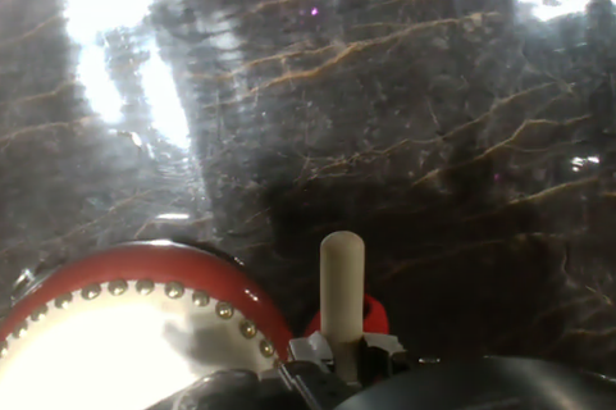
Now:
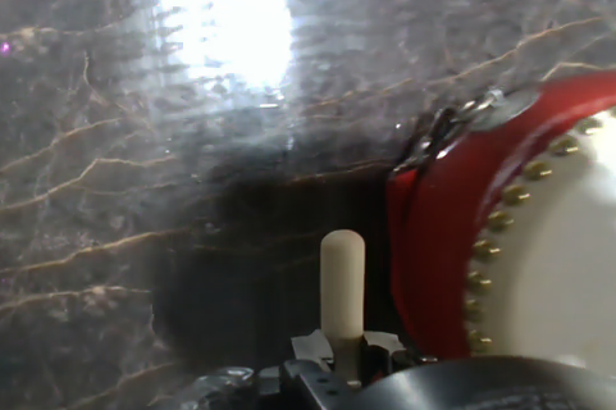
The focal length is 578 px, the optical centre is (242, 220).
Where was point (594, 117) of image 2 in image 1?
[44, 306]
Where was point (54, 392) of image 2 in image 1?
out of view
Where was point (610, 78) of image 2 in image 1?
[94, 262]
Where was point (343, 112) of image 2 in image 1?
out of view
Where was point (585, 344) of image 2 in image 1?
out of view
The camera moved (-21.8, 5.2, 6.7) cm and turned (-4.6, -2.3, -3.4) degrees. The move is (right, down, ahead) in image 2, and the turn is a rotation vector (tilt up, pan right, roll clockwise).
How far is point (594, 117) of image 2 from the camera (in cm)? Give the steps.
Match in image 1: (44, 306)
Lens distortion: small
Corrected for the turn = (44, 306) rotated by (4.6, 2.3, 3.4) degrees = (68, 247)
Disparity in x = 68 - 594 = -526 px
Pixels from centre = 68 - 242 = -174 px
Depth = (focal length · move right - pixels from centre · move ahead) / disparity = (578 · (-21.8) - (-174) · 6.7) / (-526) = (-12600.4 - (-1165.8)) / (-526) = -11434.6 / (-526) = 21.7 cm
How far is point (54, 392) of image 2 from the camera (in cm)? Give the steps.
Match in image 1: out of view, so can't triangulate
Depth ≈ 35.0 cm
